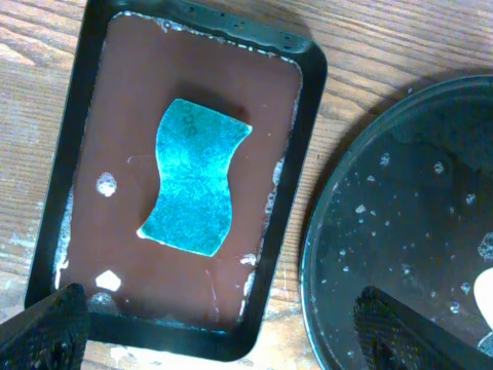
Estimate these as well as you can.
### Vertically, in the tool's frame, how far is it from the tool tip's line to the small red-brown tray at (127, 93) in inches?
0.8 up

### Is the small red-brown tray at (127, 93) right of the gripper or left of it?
left

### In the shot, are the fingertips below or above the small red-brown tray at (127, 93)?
below

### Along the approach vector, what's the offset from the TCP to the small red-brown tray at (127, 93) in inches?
8.4

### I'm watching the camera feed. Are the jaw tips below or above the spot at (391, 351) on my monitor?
above

